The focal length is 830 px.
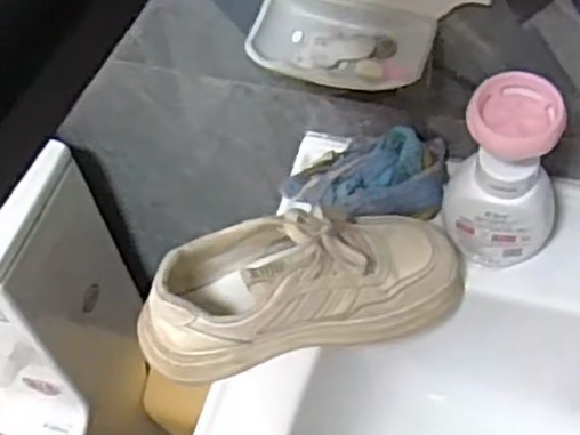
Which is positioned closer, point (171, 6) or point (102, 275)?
point (171, 6)

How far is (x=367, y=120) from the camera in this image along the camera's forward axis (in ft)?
2.312

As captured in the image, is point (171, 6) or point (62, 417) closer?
point (171, 6)

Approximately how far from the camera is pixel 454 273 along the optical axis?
627 millimetres

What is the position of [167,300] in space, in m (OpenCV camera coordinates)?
(-0.081, 0.055, 0.555)

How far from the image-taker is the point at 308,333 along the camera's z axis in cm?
60.7

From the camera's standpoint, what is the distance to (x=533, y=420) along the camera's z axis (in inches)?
28.63

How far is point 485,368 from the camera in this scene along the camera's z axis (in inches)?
29.54

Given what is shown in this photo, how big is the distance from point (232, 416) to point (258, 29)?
11.02 inches

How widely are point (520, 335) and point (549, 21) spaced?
300 millimetres

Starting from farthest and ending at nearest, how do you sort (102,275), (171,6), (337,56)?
(102,275) > (171,6) > (337,56)

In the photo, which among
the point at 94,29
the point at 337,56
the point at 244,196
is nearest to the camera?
the point at 94,29

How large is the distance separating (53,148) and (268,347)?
311 mm

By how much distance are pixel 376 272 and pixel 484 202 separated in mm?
96

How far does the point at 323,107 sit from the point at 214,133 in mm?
112

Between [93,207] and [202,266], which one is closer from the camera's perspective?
[202,266]

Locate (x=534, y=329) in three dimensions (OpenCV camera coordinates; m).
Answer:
(0.219, 0.100, 0.734)

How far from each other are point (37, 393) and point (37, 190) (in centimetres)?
32.8

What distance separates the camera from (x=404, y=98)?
2.199 feet

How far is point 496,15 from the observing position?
22.64 inches

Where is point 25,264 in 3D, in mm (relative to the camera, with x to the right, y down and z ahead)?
(-239, 42, 762)

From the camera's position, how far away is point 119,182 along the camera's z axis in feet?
2.915

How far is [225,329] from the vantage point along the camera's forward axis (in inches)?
22.51
